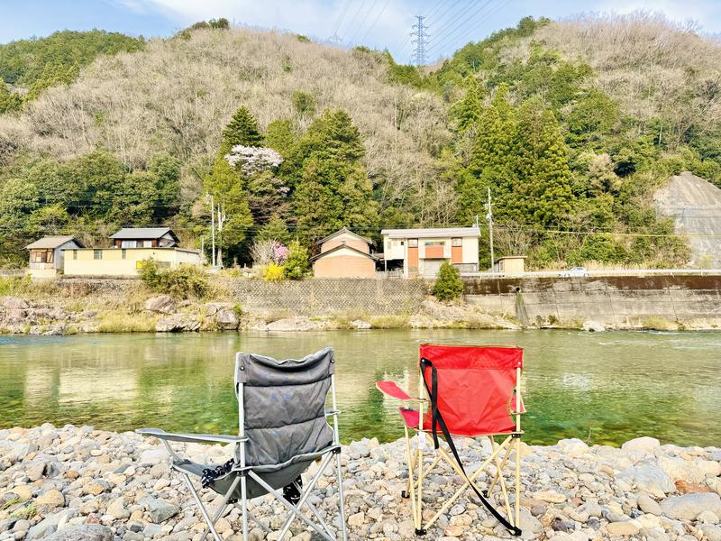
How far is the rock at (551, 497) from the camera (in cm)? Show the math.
Endpoints: (532, 494), (566, 498)
Actual span ≈ 19.5 cm
Span in the image = √((566 - 532)² + (498 - 494)²) = 34 px
Focal length ≈ 460 px
Depth = focal length · actual span / span in the image = 460 · 19.5 / 34 = 263.8 cm
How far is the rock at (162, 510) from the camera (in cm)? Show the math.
Endpoints: (145, 508), (180, 508)
Actual span ≈ 19.0 cm
Span in the image = 180 - 145 = 35 px
Depth = focal length · actual span / span in the image = 460 · 19.0 / 35 = 249.7 cm
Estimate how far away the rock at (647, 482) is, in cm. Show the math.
Endpoints: (626, 468), (674, 491)
Actual span ≈ 33.2 cm
Span in the image = √((674 - 626)² + (491 - 468)²) = 53 px
Depth = focal length · actual span / span in the image = 460 · 33.2 / 53 = 288.2 cm
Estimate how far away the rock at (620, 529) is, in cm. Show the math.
Endpoints: (606, 529), (639, 528)
Actual span ≈ 16.2 cm
Span in the image = √((639 - 606)² + (529 - 528)²) = 33 px
Depth = focal length · actual span / span in the image = 460 · 16.2 / 33 = 225.8 cm
